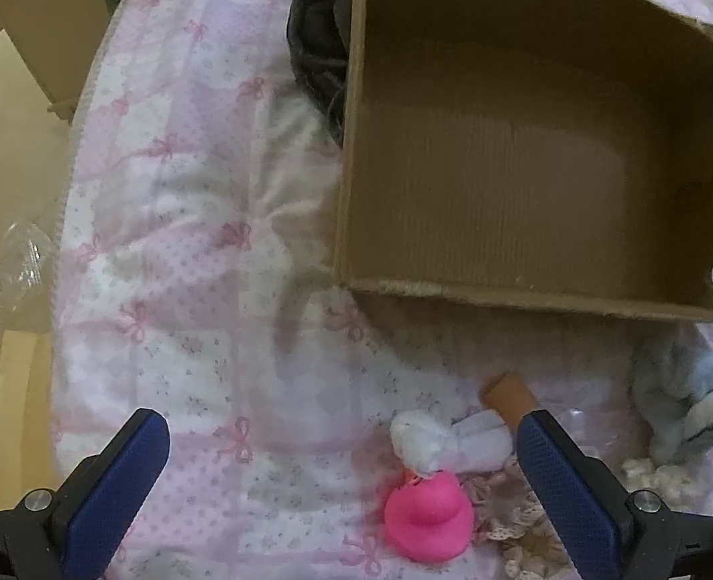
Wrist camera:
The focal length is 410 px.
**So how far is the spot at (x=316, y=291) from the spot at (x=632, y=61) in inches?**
Roughly 11.2 in

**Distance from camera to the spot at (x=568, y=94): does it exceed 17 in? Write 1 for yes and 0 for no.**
0

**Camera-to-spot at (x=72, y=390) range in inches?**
Roughly 8.0 in

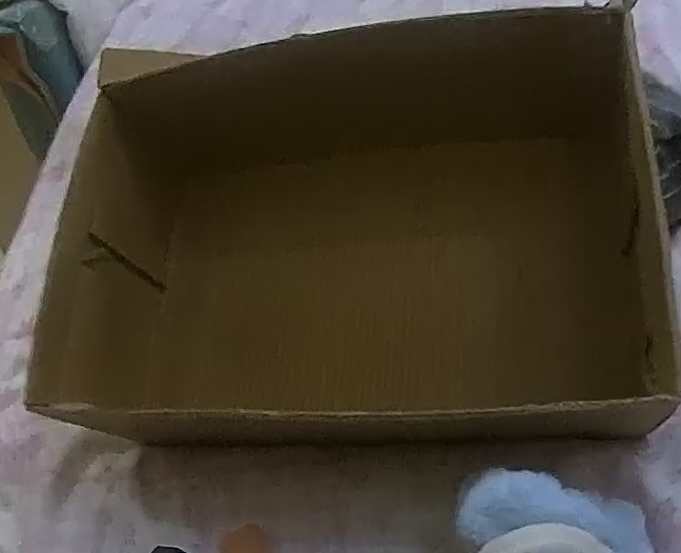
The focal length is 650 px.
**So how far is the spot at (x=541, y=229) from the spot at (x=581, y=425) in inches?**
Roughly 5.4 in

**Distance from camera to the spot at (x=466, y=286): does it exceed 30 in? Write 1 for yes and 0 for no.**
0

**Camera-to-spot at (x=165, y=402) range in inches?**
Roughly 14.4 in

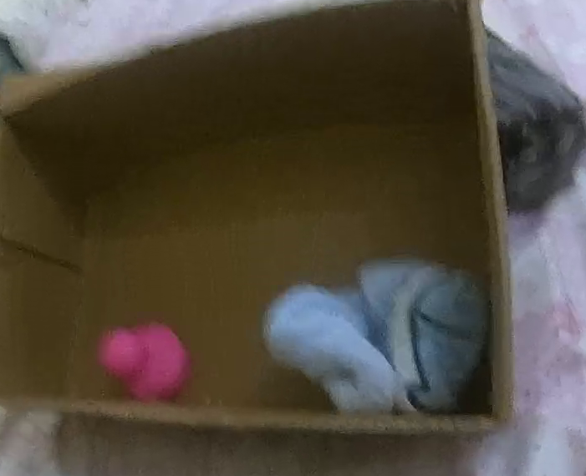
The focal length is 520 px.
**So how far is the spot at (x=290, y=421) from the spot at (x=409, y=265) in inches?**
Roughly 3.9 in

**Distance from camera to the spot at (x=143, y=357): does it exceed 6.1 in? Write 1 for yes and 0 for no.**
1

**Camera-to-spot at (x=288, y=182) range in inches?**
Roughly 12.5 in

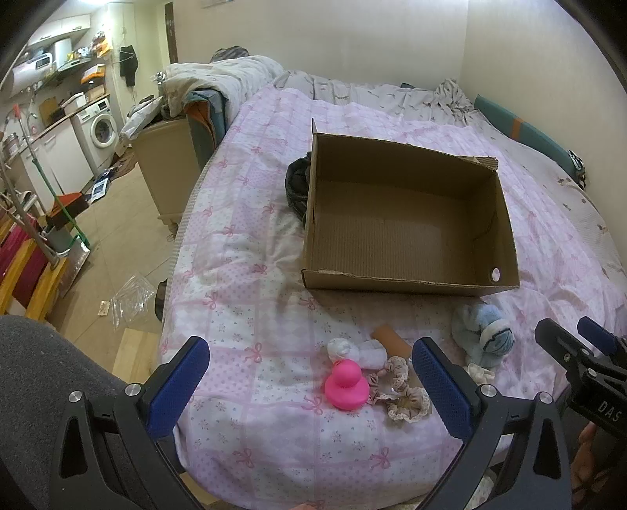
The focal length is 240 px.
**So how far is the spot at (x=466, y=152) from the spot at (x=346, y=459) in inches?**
Roughly 36.2 in

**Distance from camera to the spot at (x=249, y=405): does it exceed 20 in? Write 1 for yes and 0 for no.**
0

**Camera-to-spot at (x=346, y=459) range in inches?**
Roughly 6.8 in

